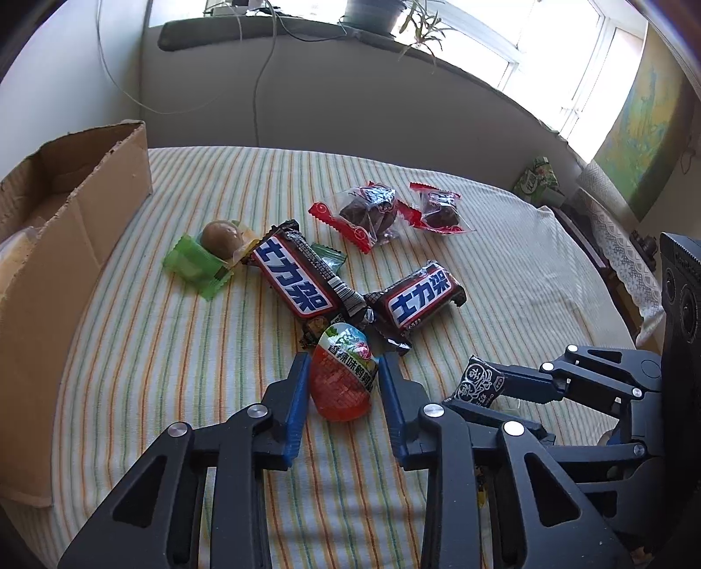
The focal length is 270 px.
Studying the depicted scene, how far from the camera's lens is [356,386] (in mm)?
107

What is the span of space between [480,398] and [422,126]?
0.666 metres

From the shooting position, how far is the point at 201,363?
11.0cm

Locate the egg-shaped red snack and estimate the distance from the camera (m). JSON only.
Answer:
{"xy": [344, 379], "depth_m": 0.106}

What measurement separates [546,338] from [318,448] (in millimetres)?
204

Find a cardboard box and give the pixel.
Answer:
[66,263]

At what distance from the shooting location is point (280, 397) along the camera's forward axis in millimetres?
86

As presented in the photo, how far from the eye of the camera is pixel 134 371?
0.312 ft

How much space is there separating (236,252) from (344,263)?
0.229 feet

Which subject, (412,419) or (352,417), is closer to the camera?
(412,419)

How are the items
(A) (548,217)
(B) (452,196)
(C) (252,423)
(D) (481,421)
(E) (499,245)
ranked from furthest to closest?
(A) (548,217) > (E) (499,245) > (B) (452,196) > (D) (481,421) > (C) (252,423)

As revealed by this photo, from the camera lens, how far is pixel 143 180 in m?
0.154

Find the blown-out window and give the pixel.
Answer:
[548, 48]

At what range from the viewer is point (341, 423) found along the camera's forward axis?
110 millimetres

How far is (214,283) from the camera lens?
0.138m

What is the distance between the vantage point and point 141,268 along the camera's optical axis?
0.430 ft

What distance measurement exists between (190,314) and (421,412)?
4.68 inches

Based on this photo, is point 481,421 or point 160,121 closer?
point 481,421

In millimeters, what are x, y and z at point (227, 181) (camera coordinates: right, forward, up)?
(-101, 202, 94)

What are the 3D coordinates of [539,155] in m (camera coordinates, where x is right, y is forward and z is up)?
(0.686, 0.680, 0.481)
